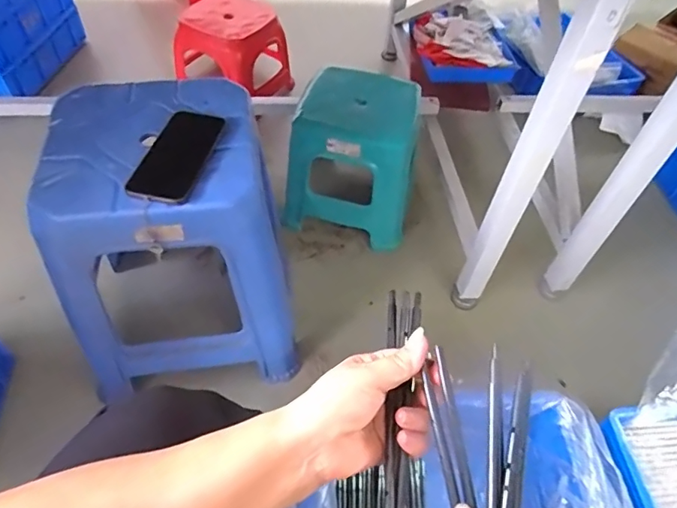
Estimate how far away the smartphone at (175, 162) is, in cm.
63.1
